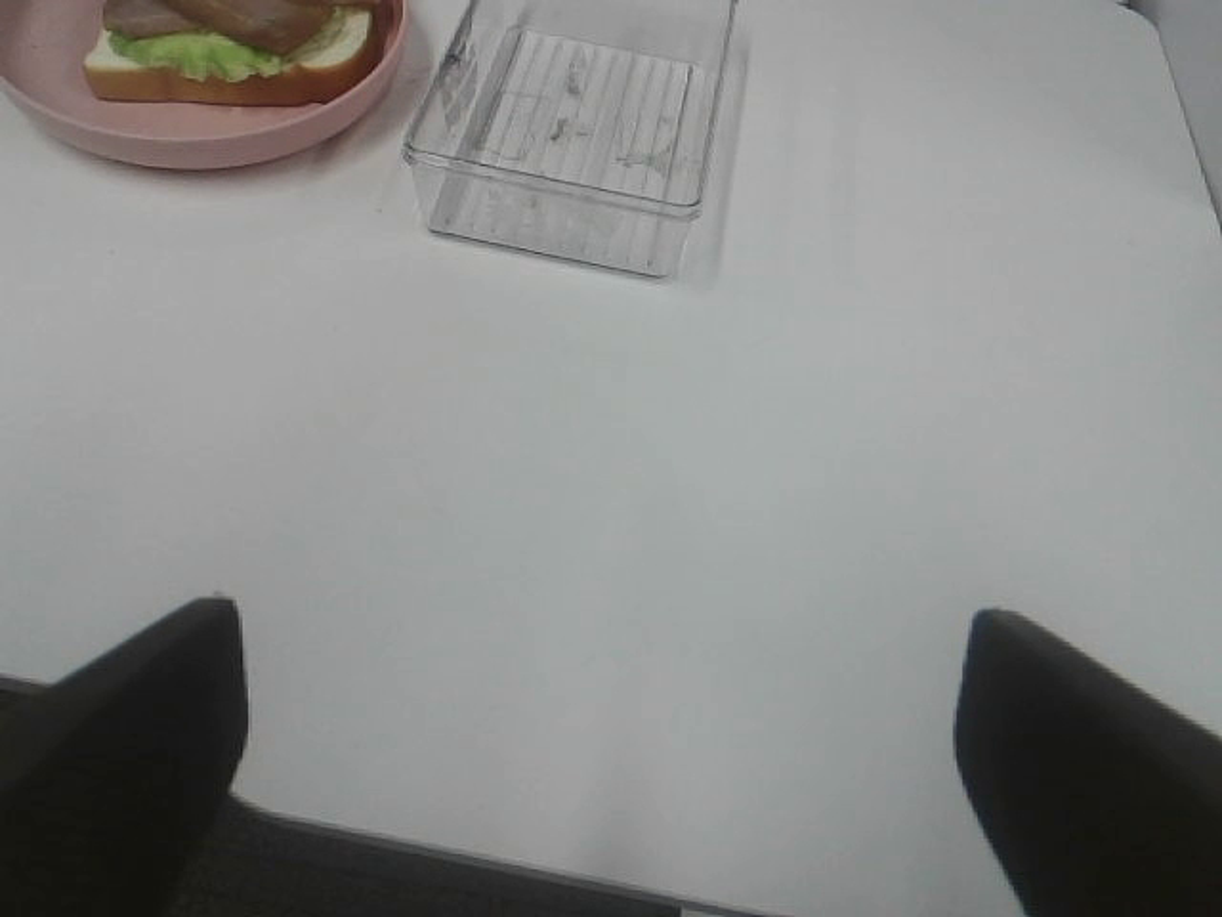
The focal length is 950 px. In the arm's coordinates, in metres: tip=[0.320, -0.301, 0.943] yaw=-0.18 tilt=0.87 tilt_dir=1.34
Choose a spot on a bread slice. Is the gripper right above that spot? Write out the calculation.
Bread slice: pixel (329, 71)
Where the gripper would land: (555, 842)
Offset right in the image ≈ -0.117 m
Offset up in the image ≈ 0.349 m
Image right, in the arm's axes = (cos(yaw), sin(yaw)) = (cos(-0.18), sin(-0.18)) = (0.984, -0.179)
Image up, in the arm's axes = (-sin(yaw), cos(yaw)) = (0.179, 0.984)
Move = offset right * image right + offset up * image up = -0.117 * (0.984, -0.179) + 0.349 * (0.179, 0.984) = (-0.053, 0.364) m
New position = tip + move = (0.320, -0.301) + (-0.053, 0.364) = (0.267, 0.063) m
Length of the move = sqrt((-0.053)^2 + 0.364^2) = 0.368 m
Lined up (within 0.02 m)? 0.368 >= 0.02, so no
